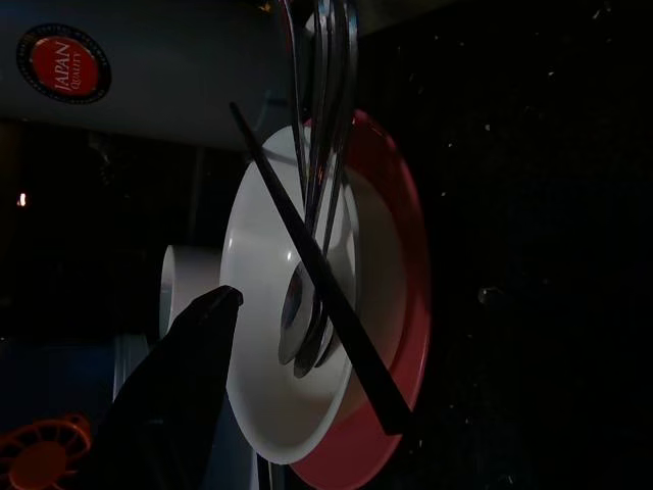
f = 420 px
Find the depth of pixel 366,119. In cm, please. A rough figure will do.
19 cm
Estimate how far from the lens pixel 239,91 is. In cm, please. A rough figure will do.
30 cm
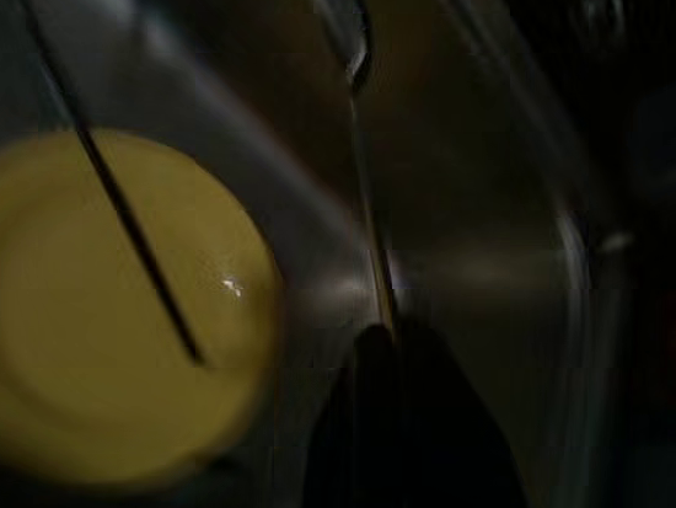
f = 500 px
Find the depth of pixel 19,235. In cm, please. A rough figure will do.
27 cm
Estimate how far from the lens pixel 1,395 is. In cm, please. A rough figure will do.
24 cm
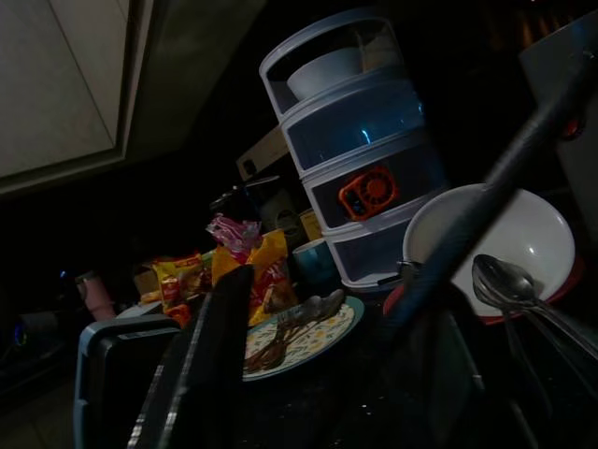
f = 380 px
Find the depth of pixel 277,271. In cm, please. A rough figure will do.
69 cm
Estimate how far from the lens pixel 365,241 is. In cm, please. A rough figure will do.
58 cm
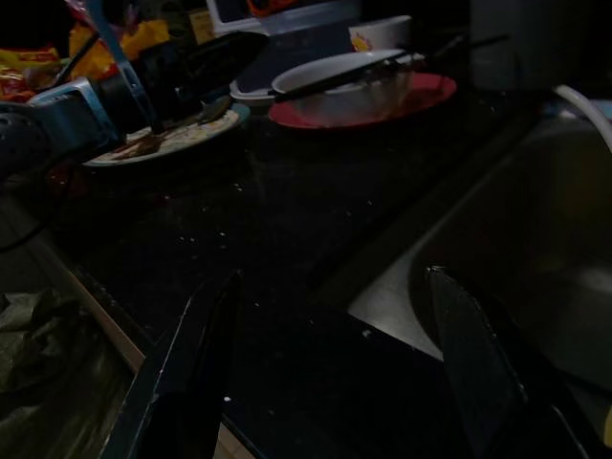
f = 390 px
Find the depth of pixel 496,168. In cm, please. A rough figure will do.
32 cm
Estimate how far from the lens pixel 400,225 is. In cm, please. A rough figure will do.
26 cm
